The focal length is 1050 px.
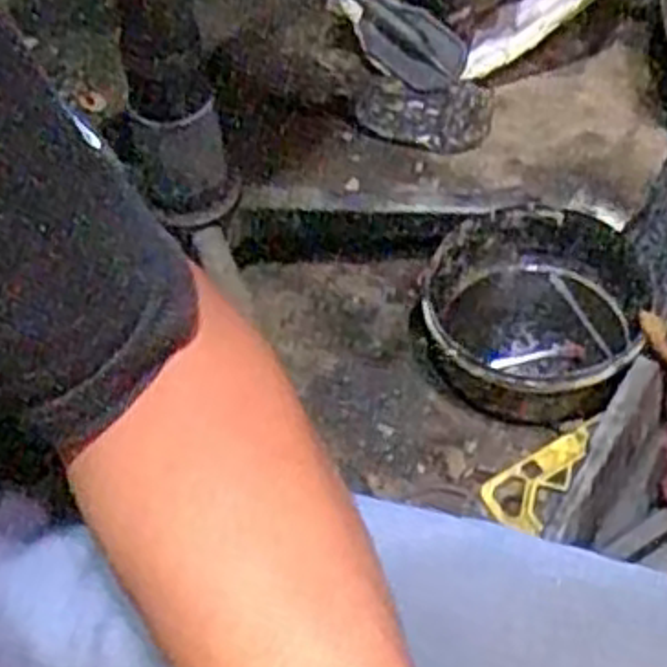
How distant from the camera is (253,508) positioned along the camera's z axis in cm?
33.9

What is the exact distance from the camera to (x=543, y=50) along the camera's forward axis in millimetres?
1117

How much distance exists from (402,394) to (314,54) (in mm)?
416

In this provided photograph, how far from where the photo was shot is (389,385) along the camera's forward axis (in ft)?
3.06

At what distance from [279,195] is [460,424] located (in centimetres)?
26.0

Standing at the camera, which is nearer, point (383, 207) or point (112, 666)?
point (112, 666)

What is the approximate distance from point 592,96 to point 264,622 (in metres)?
0.90

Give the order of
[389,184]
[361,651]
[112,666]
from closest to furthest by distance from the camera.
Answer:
[361,651] < [112,666] < [389,184]

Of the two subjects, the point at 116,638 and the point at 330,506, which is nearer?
the point at 330,506

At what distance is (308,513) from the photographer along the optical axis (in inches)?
13.40

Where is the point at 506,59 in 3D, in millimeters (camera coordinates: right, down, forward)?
(181, -287, 1090)

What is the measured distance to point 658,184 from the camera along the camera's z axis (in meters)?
1.03

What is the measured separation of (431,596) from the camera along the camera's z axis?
35.5 centimetres

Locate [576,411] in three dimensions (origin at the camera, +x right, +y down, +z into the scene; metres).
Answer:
(0.202, 0.065, 0.869)

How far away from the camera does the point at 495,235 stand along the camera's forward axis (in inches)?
37.82

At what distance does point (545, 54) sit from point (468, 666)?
2.965 ft

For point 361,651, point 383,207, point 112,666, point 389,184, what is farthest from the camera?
point 389,184

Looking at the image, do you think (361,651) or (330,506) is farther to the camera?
(330,506)

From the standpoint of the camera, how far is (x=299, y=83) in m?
1.14

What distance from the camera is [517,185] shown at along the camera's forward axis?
1.02 metres

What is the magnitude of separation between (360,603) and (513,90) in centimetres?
87.4

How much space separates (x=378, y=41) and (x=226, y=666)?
410 millimetres

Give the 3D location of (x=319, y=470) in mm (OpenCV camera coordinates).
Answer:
(-5, 46, 356)
